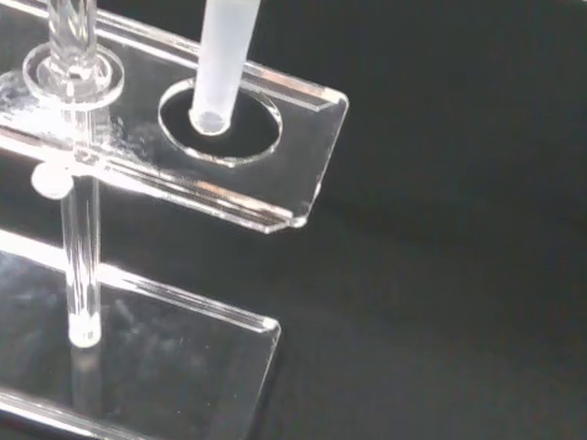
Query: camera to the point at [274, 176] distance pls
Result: 26.4cm
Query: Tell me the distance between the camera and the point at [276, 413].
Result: 41.8cm
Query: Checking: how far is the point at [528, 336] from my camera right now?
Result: 48.8cm
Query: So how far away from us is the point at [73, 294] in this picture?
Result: 39.0cm
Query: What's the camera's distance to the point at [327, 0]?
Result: 70.3cm
